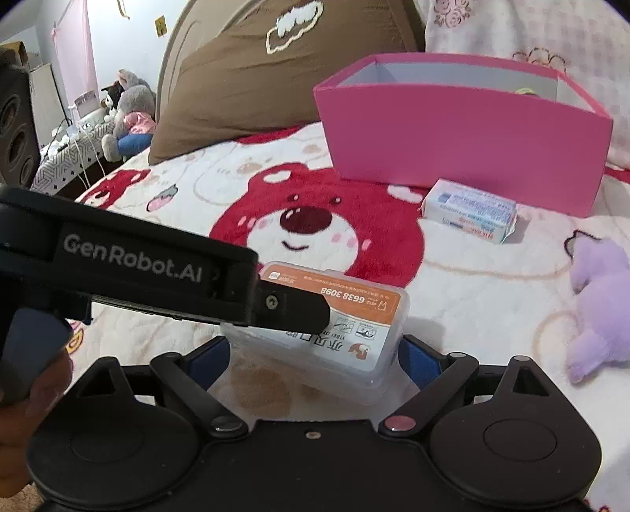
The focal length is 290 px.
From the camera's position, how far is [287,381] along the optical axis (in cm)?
16.2

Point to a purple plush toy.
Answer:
[598,303]

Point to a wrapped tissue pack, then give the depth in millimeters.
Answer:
(468, 210), 212 millimeters

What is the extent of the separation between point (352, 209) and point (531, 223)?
0.172 m

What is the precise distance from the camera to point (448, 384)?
0.071m

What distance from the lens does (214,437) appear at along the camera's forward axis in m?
0.052

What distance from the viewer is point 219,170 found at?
44.9cm

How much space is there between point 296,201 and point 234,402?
0.691 feet

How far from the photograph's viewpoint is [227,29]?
54.8 cm

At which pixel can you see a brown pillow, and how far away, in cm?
(256, 78), 46.2 cm

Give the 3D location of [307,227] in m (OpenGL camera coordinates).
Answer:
(-0.005, 0.042, -0.269)

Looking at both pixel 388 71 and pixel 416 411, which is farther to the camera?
pixel 388 71

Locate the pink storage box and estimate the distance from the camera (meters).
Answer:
(453,138), 0.217 meters

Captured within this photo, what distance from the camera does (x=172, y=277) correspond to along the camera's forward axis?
64 millimetres

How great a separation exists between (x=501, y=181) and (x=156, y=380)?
0.954 ft

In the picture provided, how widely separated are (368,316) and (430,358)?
34mm

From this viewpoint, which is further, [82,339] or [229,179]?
[229,179]

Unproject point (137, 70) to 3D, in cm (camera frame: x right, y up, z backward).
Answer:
(-80.6, 92.9, -92.3)

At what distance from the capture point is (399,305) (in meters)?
0.123

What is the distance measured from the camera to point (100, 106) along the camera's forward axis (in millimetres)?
1067

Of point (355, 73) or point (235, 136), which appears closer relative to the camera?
point (355, 73)
